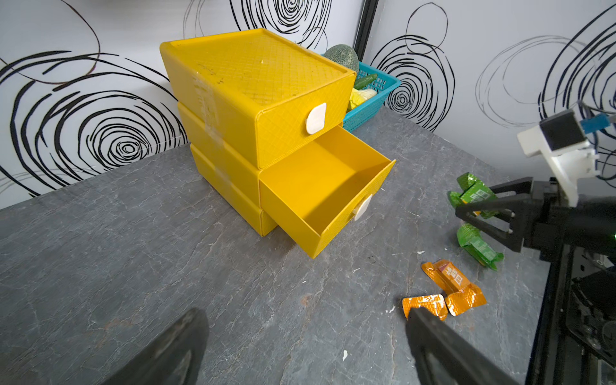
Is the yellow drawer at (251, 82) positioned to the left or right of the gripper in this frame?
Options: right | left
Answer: left
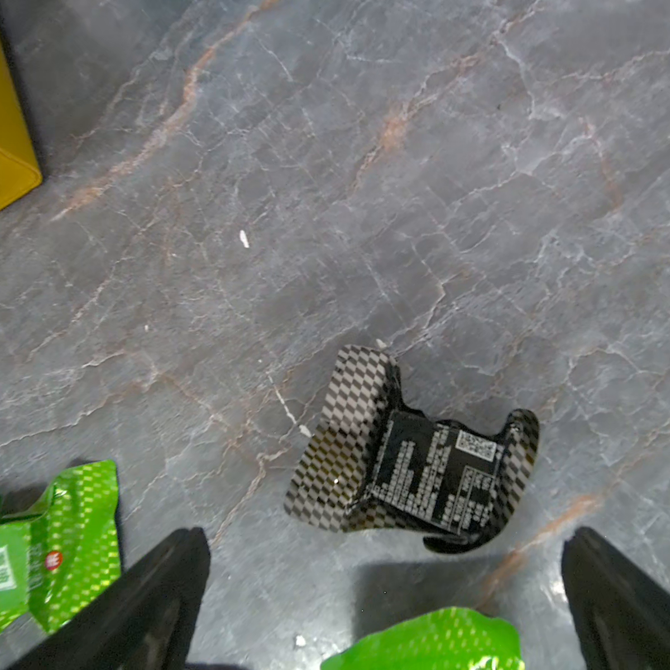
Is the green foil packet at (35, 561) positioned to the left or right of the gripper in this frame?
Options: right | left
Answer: left
